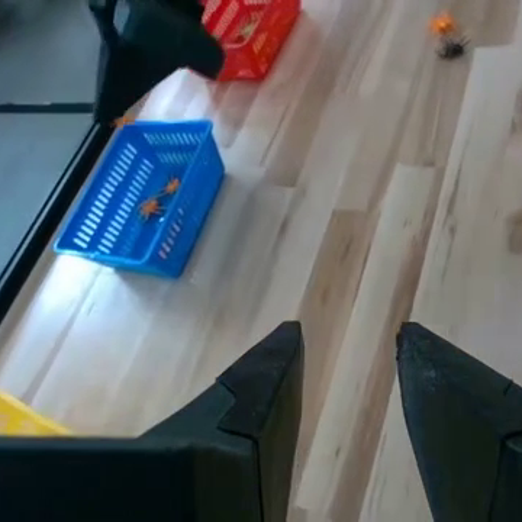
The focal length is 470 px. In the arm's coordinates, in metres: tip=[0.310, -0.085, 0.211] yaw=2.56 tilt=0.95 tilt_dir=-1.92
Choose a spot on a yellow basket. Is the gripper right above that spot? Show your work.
Yellow basket: at (5, 418)
Where the gripper would land: (441, 479)
Offset right in the picture: about -0.326 m
Offset up in the picture: about 0.052 m
Picture right, in the arm's axes = (cos(yaw), sin(yaw)) = (cos(2.56), sin(2.56)) = (-0.836, 0.549)
Picture up, in the arm's axes = (-sin(yaw), cos(yaw)) = (-0.549, -0.836)
Move = offset right * picture right + offset up * picture up = -0.326 * (-0.836, 0.549) + 0.052 * (-0.549, -0.836) = (0.244, -0.222) m
New position = tip + move = (0.310, -0.085) + (0.244, -0.222) = (0.554, -0.307) m
Length of the move = sqrt(0.244^2 + (-0.222)^2) = 0.330 m
Lined up (within 0.02 m)? 0.330 >= 0.02, so no
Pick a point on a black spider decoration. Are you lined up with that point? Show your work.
Black spider decoration: at (451, 50)
Where the gripper would land: (441, 479)
Offset right in the picture: about 0.066 m
Offset up in the picture: about 0.377 m
Picture right, in the arm's axes = (cos(yaw), sin(yaw)) = (cos(2.56), sin(2.56)) = (-0.836, 0.549)
Picture up, in the arm's axes = (-sin(yaw), cos(yaw)) = (-0.549, -0.836)
Move = offset right * picture right + offset up * picture up = 0.066 * (-0.836, 0.549) + 0.377 * (-0.549, -0.836) = (-0.262, -0.279) m
New position = tip + move = (0.310, -0.085) + (-0.262, -0.279) = (0.048, -0.364) m
Length of the move = sqrt((-0.262)^2 + (-0.279)^2) = 0.383 m
Lined up (within 0.02 m)? 0.383 >= 0.02, so no
